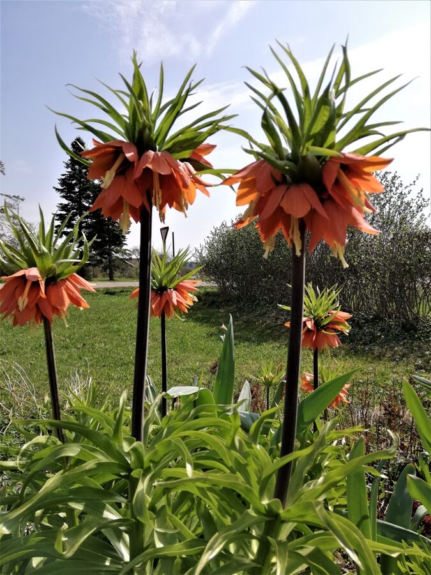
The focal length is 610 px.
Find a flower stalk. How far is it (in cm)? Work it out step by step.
Position in the image: (293, 369)
Endpoints: (283, 505), (302, 223)
Apparent size = √((302 − 283)² + (505 − 223)²) = 283 px
Physical size ≈ 34.3 cm
Depth = focal length × physical size / apparent size = 610 × 34.3 / 283 = 73.9 cm
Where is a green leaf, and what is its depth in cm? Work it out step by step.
Position in the image: (357, 494)
Endpoints: (355, 443), (366, 538)
Apparent size = √((366 − 355)² + (538 − 443)²) = 96 px
Physical size ≈ 13.0 cm
Depth = focal length × physical size / apparent size = 610 × 13.0 / 96 = 82.6 cm
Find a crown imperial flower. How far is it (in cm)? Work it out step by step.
Position in the image: (147, 150)
Endpoints: (120, 224), (193, 67)
Apparent size = √((193 − 120)² + (224 − 67)²) = 173 px
Physical size ≈ 24.4 cm
Depth = focal length × physical size / apparent size = 610 × 24.4 / 173 = 86.0 cm
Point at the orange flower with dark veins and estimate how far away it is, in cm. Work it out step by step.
Position in the image: (345, 200)
Endpoints: (310, 251), (364, 156)
Apparent size = √((364 − 310)² + (251 − 156)²) = 109 px
Physical size ≈ 12.8 cm
Depth = focal length × physical size / apparent size = 610 × 12.8 / 109 = 71.6 cm
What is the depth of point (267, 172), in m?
0.715
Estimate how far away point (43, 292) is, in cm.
97.9
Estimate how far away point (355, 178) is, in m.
0.728
